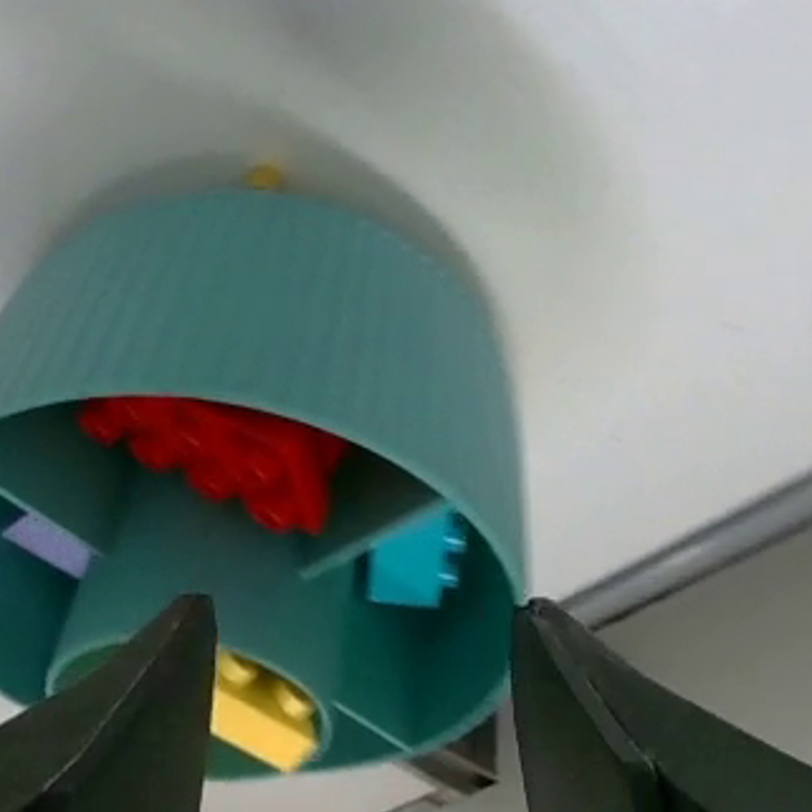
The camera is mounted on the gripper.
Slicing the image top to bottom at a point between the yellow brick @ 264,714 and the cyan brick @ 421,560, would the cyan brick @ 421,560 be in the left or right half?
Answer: Right
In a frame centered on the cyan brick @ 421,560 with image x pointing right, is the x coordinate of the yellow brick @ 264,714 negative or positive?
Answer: Negative
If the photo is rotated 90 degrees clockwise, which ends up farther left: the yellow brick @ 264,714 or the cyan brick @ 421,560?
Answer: The yellow brick
